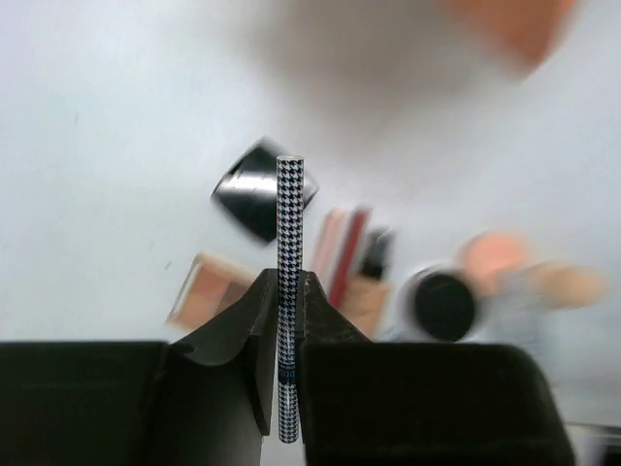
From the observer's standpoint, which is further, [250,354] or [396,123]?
[396,123]

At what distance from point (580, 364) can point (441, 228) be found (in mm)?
188

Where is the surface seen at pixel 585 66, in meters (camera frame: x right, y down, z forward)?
(0.244, -0.147, 0.326)

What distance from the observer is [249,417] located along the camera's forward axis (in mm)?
83

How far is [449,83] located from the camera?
1.059 feet

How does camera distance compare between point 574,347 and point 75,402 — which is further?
point 574,347

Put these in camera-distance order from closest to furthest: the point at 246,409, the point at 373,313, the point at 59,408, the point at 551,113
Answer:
the point at 59,408 < the point at 246,409 < the point at 373,313 < the point at 551,113

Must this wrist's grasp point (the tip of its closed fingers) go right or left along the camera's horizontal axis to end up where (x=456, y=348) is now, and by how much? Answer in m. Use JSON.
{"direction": "right", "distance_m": 0.019}

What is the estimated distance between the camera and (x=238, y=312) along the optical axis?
0.327 feet

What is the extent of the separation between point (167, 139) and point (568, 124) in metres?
0.347

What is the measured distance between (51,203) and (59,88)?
0.096m

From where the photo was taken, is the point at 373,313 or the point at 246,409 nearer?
the point at 246,409

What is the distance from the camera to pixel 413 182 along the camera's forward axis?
330 mm

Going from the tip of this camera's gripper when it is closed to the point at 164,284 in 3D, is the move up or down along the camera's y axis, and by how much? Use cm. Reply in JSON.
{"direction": "down", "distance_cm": 2.5}

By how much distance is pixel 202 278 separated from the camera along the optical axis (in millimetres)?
330

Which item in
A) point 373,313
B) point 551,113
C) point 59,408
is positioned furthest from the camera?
point 551,113

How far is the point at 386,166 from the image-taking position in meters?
0.328

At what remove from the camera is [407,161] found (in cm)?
32.8

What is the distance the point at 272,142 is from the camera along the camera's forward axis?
32.3 centimetres

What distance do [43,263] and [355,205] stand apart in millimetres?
275

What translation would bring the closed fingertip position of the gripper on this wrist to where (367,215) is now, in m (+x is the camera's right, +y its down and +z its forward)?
(0.061, -0.035, 0.182)

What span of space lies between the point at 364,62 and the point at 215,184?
16.2cm

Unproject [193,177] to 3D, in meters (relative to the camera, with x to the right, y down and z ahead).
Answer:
(-0.093, -0.051, 0.324)

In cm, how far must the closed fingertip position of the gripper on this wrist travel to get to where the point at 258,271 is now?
18.7

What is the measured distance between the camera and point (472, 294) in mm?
313

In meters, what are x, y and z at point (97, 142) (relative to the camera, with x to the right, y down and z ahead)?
(-0.173, -0.079, 0.318)

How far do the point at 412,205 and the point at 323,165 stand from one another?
0.085 meters
